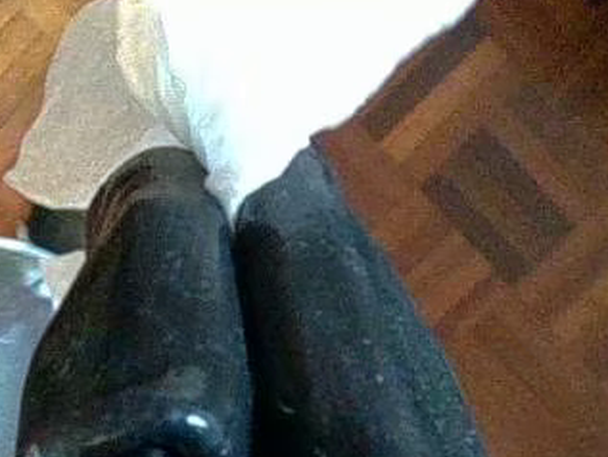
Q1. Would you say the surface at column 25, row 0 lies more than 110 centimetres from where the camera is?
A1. no

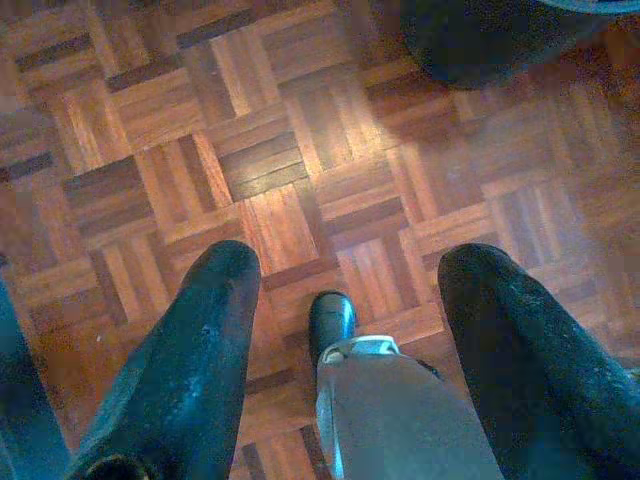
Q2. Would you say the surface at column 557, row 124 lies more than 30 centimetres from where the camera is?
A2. yes

